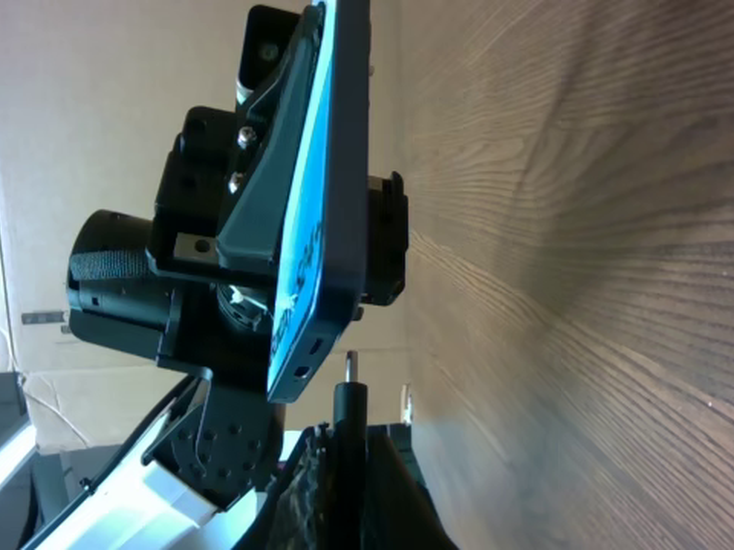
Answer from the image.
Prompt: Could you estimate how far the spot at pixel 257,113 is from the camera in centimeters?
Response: approx. 18.0 centimeters

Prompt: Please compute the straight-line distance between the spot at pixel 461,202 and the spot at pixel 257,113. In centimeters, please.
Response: approx. 37.9 centimeters

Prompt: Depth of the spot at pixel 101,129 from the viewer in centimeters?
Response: approx. 78.5 centimeters

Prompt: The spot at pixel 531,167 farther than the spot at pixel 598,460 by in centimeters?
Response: approx. 6.5 centimeters

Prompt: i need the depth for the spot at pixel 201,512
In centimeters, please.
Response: approx. 26.8 centimeters

